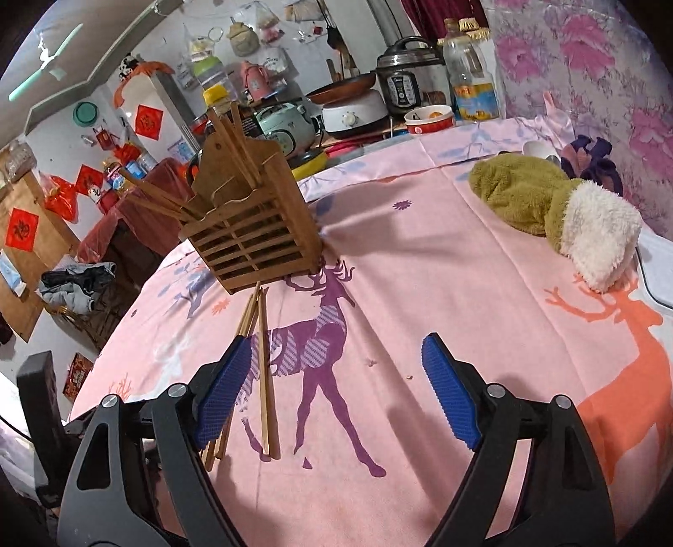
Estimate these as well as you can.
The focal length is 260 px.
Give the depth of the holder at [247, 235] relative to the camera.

Approximately 11.1 inches.

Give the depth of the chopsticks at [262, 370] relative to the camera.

Approximately 8.4 inches.

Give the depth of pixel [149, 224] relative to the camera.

Approximately 57.5 inches.

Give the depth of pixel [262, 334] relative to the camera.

Approximately 9.8 inches.

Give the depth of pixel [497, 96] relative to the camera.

Approximately 16.6 inches.

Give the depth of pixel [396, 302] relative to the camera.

Approximately 8.5 inches.

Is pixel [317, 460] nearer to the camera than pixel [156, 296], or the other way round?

I'd say pixel [317, 460].

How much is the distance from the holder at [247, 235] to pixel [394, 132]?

It's about 26.3 inches.

